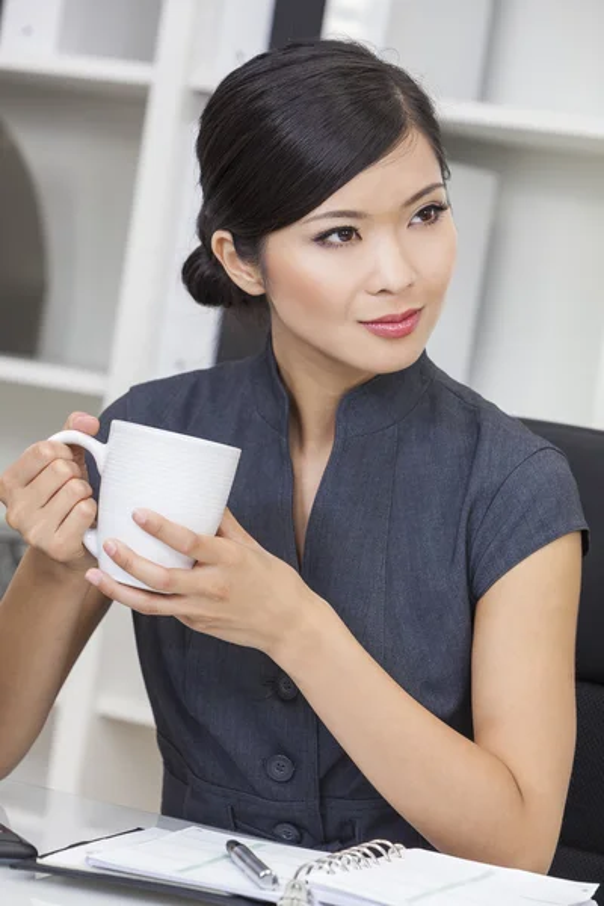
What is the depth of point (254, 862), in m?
1.797
